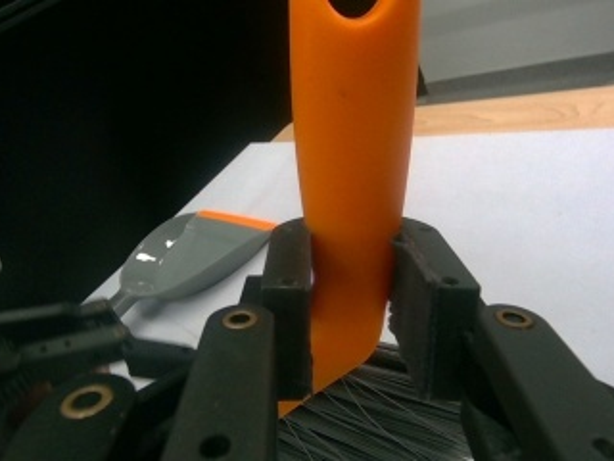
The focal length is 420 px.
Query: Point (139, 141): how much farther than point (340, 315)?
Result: 68.2 centimeters, approximately.
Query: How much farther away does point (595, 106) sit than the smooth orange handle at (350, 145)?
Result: It's 29.1 centimeters deeper.
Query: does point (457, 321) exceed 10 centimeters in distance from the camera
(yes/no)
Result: No
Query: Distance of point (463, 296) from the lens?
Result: It's 7.4 centimeters away.
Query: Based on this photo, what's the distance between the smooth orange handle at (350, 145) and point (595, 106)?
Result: 39.9 centimeters
